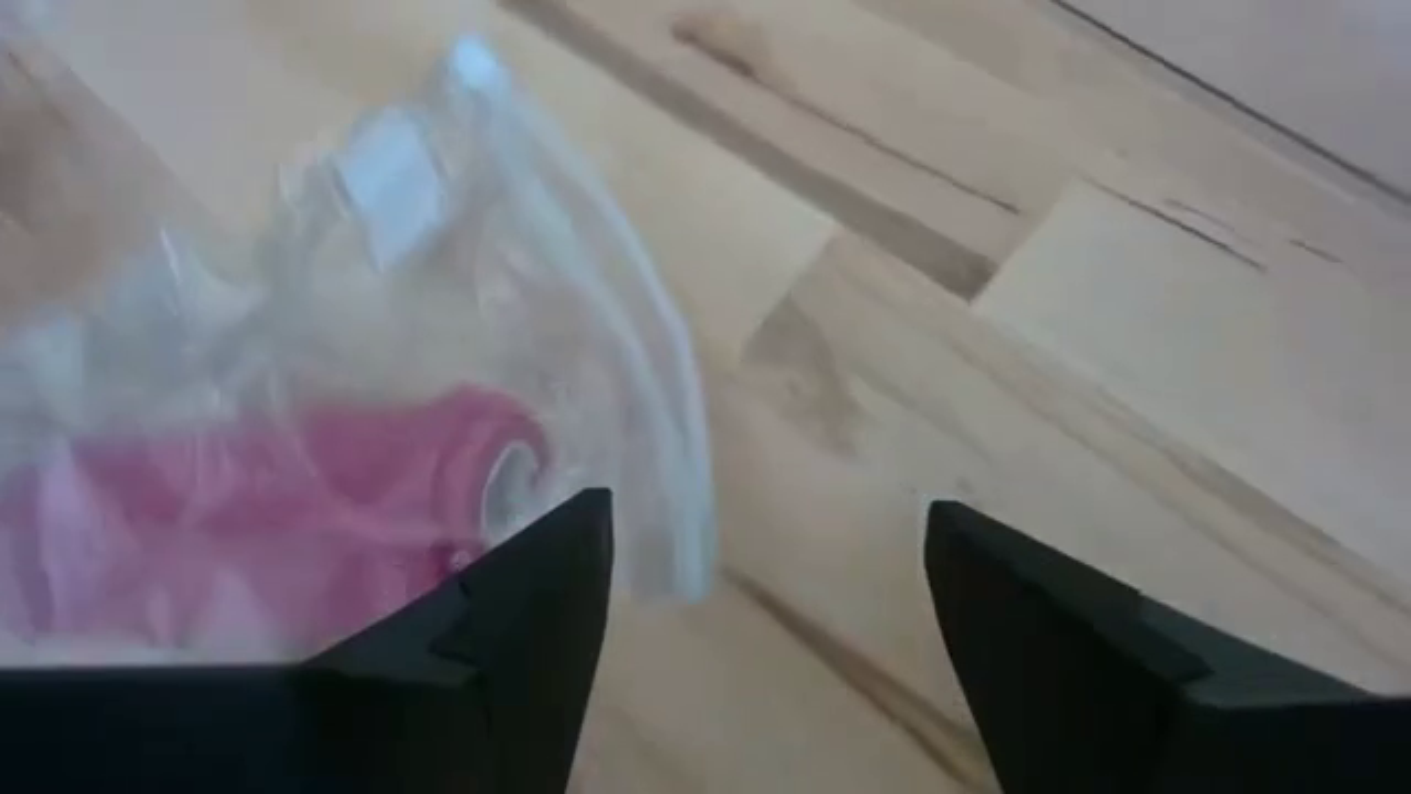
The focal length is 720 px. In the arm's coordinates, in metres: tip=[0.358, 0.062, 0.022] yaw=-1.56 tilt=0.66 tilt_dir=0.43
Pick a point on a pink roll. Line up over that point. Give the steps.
Pink roll: pixel (261, 532)
Going straight down, the gripper lands at: (810, 531)
Error right in the picture ≈ -0.126 m
Error up in the picture ≈ 0.001 m
Picture right, in the arm's axes = (cos(yaw), sin(yaw)) = (cos(-1.56), sin(-1.56)) = (0.011, -1.000)
Picture up, in the arm's axes = (-sin(yaw), cos(yaw)) = (1.000, 0.011)
Move = error right * picture right + error up * picture up = -0.126 * (0.011, -1.000) + 0.001 * (1.000, 0.011) = (0.000, 0.126) m
New position = tip + move = (0.358, 0.062) + (0.000, 0.126) = (0.358, 0.188) m
Length of the move = sqrt(0.000^2 + 0.126^2) = 0.126 m
Already lined up (within 0.02 m)? 0.126 >= 0.02, so no
